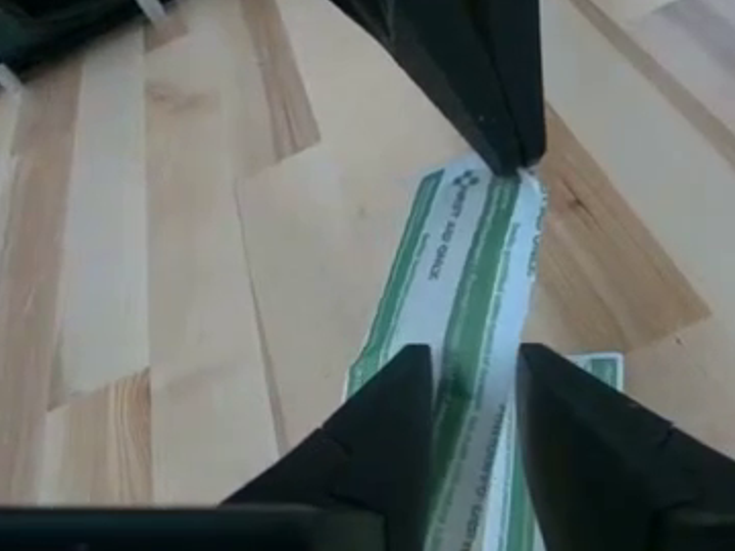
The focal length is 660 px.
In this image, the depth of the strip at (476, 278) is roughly 11.8 centimeters.
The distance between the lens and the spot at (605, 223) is 21.2 centimeters.
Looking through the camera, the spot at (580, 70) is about 26.0 centimeters away.
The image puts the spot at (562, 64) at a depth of 26.7 centimeters.
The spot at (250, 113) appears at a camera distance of 32.9 centimeters.
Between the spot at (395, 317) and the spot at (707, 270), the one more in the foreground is the spot at (395, 317).
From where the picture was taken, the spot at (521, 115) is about 11.9 centimeters away.
